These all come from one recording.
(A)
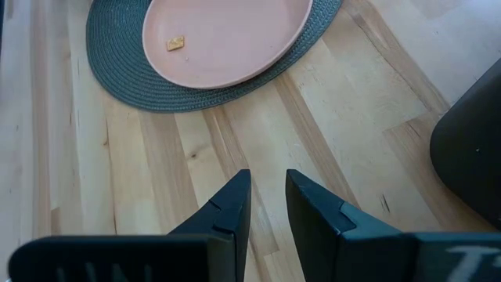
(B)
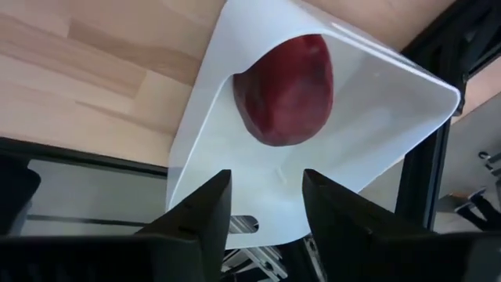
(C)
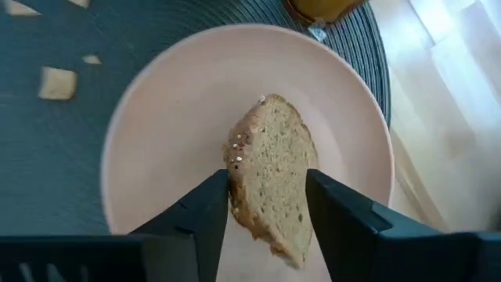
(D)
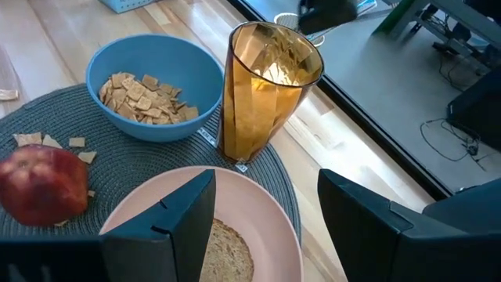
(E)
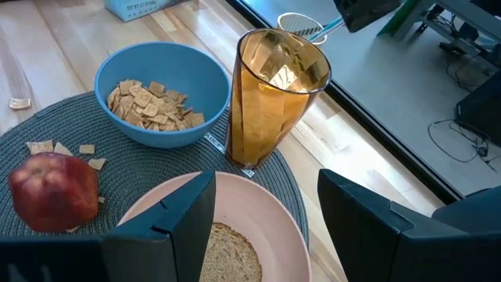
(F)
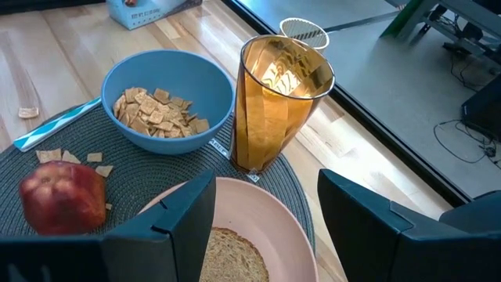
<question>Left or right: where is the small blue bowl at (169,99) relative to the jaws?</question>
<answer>left</answer>
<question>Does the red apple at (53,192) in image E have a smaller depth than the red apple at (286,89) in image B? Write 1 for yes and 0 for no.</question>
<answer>0</answer>
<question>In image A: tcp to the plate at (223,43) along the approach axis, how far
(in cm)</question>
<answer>20.4</answer>
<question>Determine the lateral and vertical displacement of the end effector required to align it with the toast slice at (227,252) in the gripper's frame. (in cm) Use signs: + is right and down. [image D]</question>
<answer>(-3.5, 14.9)</answer>
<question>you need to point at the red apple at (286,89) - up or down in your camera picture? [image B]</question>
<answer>up</answer>
